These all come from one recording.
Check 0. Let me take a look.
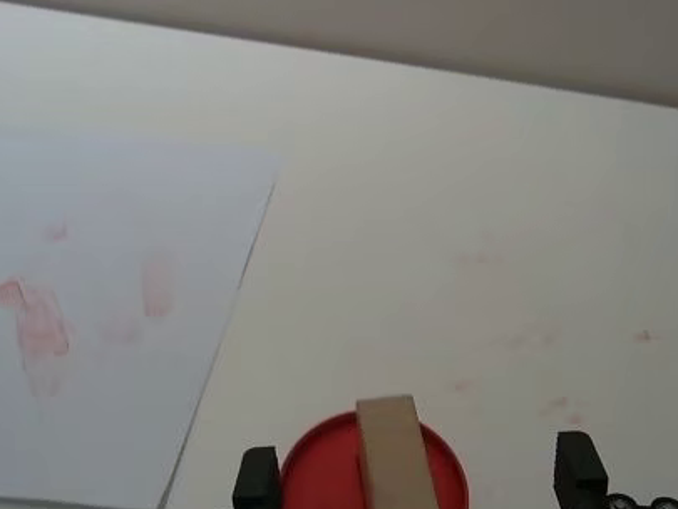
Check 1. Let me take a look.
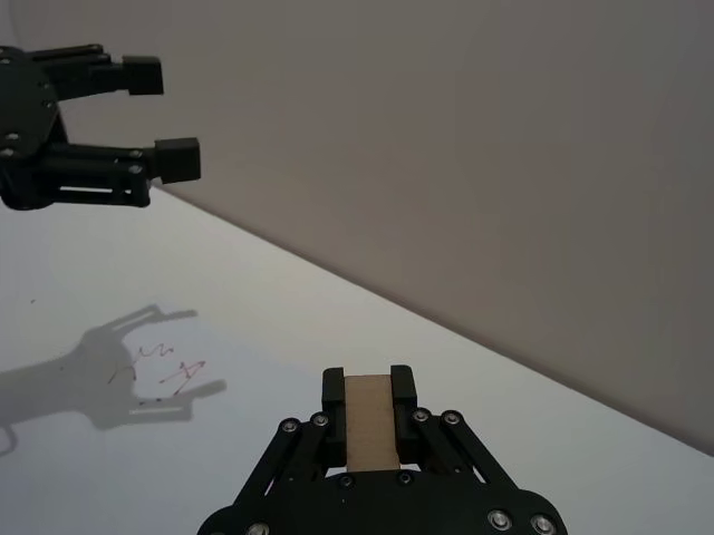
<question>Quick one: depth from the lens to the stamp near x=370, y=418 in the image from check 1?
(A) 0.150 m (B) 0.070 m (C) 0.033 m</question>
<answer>A</answer>
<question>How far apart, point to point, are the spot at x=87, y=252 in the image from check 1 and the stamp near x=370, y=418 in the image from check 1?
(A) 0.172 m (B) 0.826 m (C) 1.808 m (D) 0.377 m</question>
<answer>D</answer>
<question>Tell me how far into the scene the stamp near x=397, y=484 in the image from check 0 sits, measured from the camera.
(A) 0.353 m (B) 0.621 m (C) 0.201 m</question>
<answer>C</answer>
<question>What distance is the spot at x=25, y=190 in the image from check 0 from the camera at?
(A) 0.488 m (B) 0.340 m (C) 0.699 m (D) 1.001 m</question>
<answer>B</answer>
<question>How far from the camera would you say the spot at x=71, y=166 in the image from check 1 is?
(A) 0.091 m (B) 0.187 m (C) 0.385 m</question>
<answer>B</answer>
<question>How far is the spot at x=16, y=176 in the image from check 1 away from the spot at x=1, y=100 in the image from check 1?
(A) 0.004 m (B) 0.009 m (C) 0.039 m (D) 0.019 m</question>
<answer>C</answer>
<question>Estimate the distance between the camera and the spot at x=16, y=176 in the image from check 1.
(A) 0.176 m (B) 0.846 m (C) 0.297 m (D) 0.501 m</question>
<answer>A</answer>
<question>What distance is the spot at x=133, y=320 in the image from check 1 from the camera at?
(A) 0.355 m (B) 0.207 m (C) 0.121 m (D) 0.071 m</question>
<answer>A</answer>
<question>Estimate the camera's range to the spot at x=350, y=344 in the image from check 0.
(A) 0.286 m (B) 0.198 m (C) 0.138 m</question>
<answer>A</answer>
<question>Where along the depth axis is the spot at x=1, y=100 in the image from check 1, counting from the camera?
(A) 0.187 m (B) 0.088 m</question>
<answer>A</answer>
